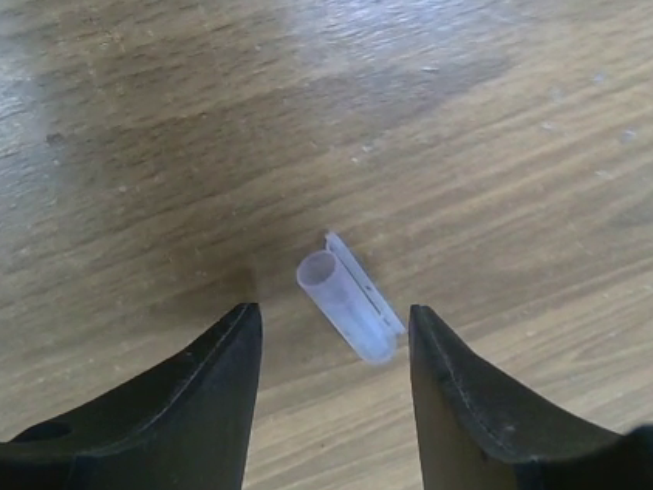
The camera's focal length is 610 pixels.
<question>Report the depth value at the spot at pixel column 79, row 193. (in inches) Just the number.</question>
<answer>4.8</answer>
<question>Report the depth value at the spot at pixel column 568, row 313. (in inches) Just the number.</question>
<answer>7.8</answer>
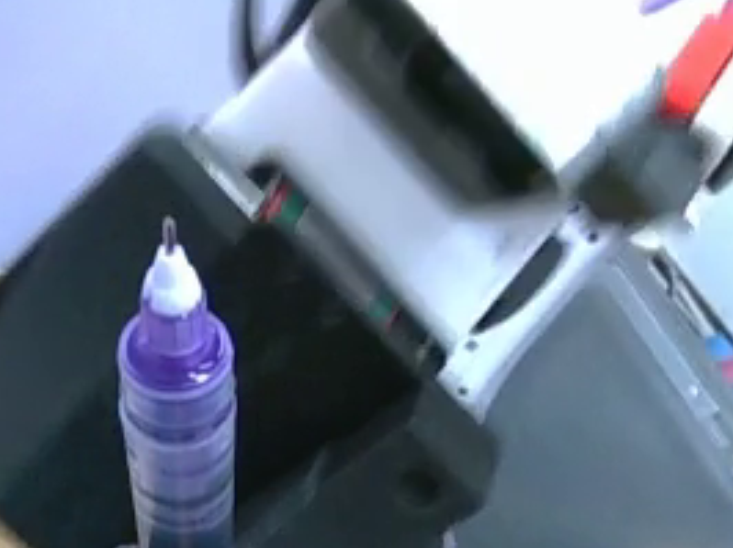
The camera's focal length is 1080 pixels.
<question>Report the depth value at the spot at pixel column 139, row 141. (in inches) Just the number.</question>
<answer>6.6</answer>
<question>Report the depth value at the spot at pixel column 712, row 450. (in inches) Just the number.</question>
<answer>40.7</answer>
